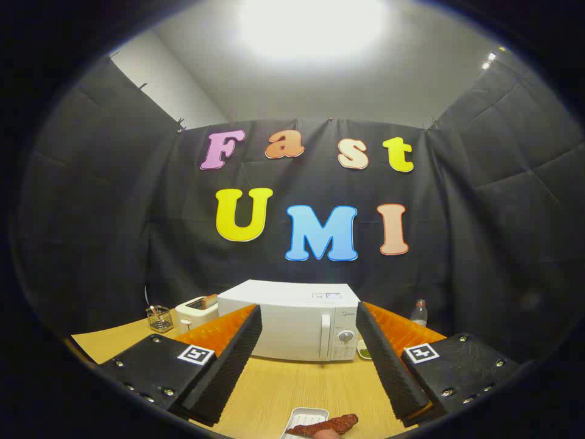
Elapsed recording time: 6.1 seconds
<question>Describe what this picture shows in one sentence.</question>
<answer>A gripper's two jaws reach over a wooden table with a white microwave and other small items, in front of a black curtain decorated with large colourful letters.</answer>
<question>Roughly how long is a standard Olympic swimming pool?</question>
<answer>A standard Olympic swimming pool is 50 metres long.</answer>
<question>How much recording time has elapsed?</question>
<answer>The elapsed recording time is 6.1 seconds.</answer>
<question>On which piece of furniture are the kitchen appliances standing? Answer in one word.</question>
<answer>Table</answer>
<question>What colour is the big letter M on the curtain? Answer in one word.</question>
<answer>Blue</answer>
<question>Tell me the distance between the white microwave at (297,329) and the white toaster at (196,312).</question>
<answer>32.7 centimeters</answer>
